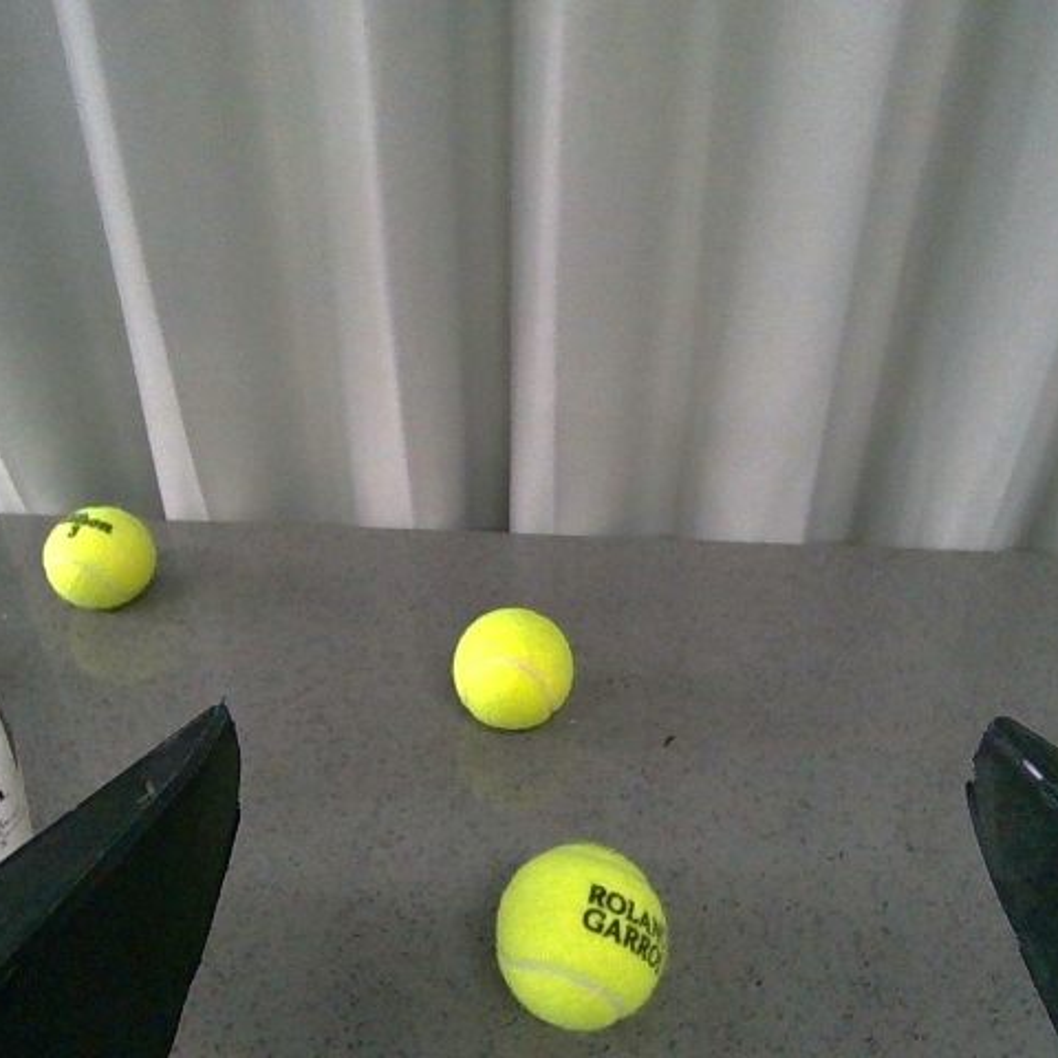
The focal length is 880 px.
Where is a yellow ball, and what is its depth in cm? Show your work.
Location: (585, 937)
Edges: (503, 975), (657, 898)
Apparent size = √((657 − 503)² + (975 − 898)²) = 172 px
Physical size ≈ 6.4 cm
Distance from the camera = focal length × physical size ÷ apparent size = 880 × 6.4 ÷ 172 = 32.7 cm
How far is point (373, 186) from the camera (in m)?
0.550
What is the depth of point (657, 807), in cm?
45.1
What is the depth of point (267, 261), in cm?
61.9
